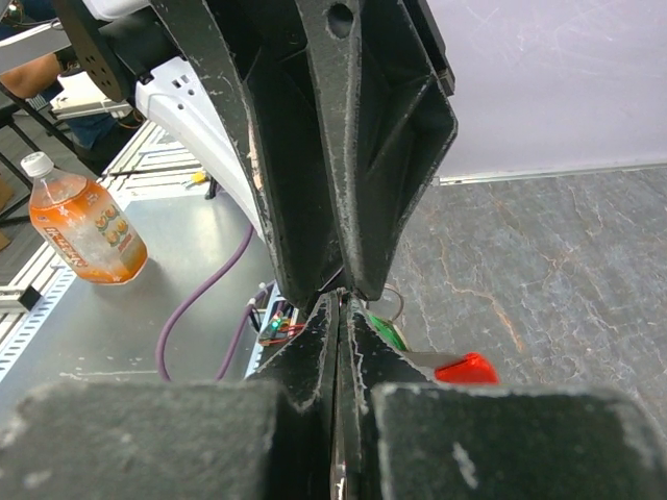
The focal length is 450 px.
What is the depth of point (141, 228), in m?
0.751
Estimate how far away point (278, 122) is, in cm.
15.5
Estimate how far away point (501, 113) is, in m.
0.674
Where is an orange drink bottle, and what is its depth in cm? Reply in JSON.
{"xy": [78, 219], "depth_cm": 56.5}
